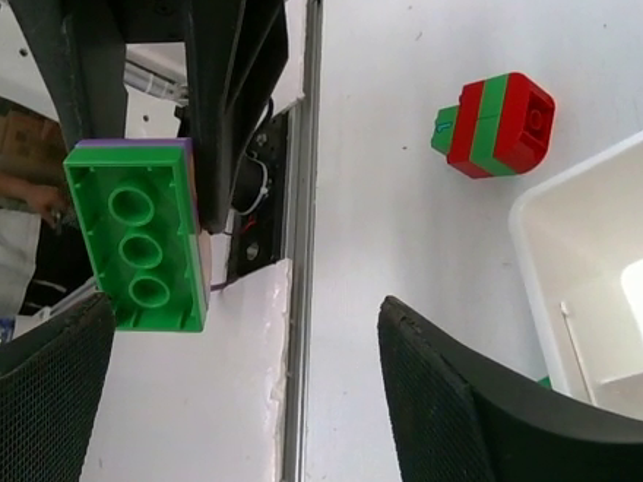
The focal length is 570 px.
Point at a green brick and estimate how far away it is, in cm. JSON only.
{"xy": [130, 186], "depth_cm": 15.8}
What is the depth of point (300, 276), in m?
0.571
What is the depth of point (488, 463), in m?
0.075
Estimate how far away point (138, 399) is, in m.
0.784
